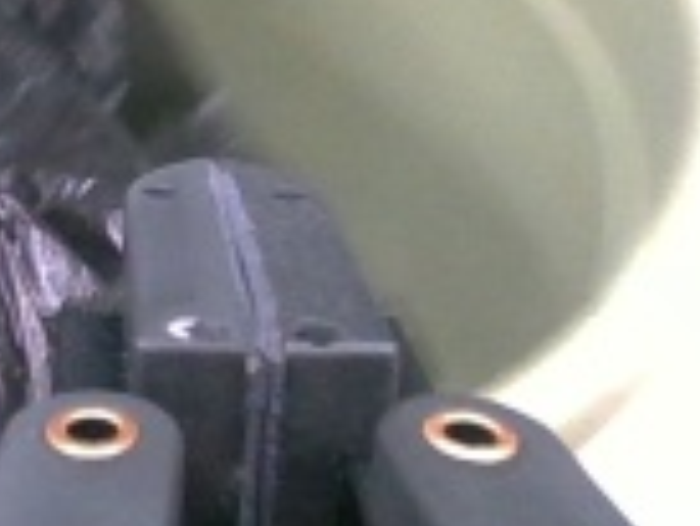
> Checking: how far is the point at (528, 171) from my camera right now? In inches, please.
~9.4 in.
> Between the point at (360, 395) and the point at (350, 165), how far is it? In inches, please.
~8.0 in.
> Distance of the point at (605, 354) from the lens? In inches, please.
~4.7 in.
